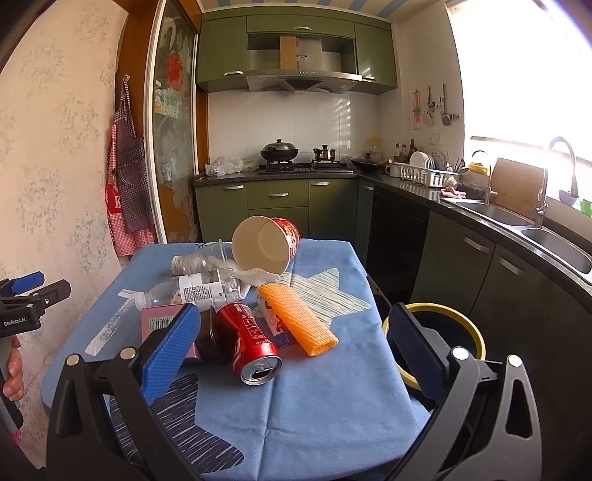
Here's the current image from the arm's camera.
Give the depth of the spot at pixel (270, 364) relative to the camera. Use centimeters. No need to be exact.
24
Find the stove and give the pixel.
(303, 167)
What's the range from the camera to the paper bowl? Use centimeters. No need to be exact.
47
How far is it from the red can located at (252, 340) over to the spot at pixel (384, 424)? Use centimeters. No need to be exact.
19
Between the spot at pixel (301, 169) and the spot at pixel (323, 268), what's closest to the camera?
spot at pixel (323, 268)
